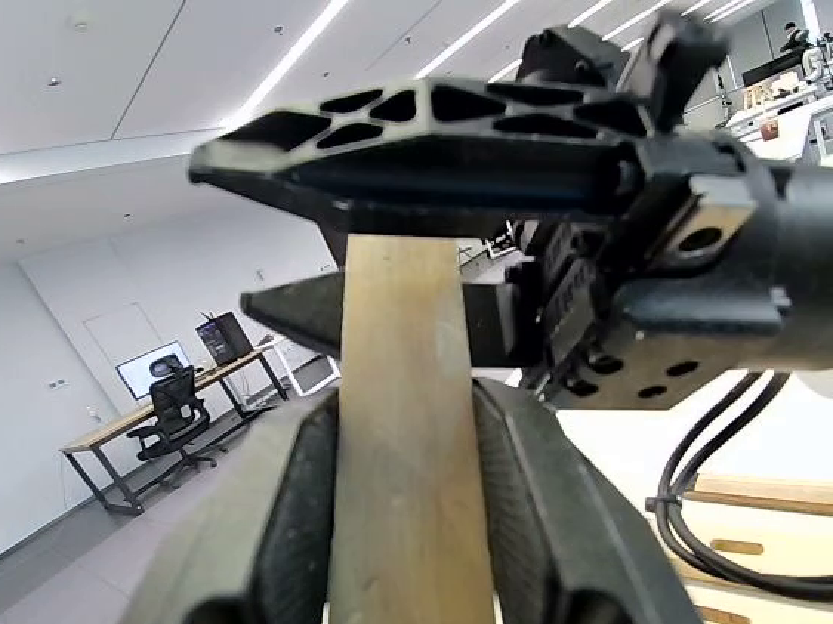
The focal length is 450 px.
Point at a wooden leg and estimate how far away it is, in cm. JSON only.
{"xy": [404, 490], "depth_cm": 8.2}
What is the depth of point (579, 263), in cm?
11.9
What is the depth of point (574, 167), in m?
0.088
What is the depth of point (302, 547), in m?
0.067
